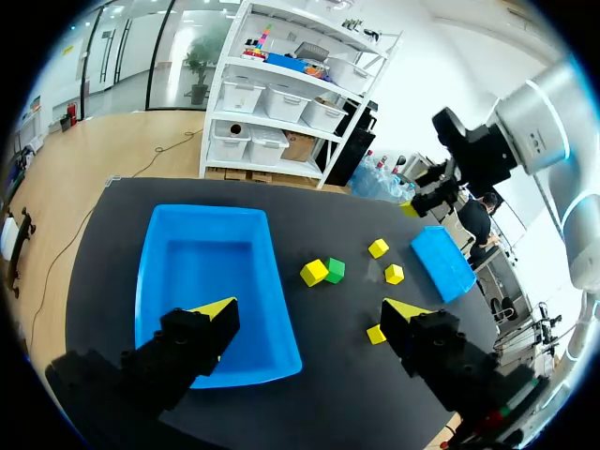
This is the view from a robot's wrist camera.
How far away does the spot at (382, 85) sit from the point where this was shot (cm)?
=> 167.6 cm.
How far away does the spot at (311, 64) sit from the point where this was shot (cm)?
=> 110.7 cm.
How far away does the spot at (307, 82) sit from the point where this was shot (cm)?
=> 141.1 cm.
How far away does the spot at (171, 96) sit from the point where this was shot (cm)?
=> 176.5 cm.
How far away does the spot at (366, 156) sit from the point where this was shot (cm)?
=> 200.8 cm.
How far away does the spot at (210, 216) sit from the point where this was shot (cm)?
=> 25.7 cm.
